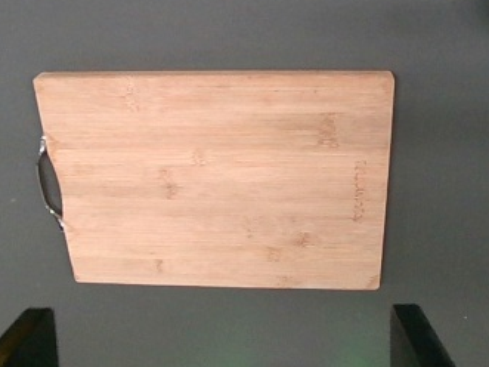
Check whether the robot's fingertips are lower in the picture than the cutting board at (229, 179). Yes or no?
yes
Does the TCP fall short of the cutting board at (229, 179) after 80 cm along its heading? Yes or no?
no
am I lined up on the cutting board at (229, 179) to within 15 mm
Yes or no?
no
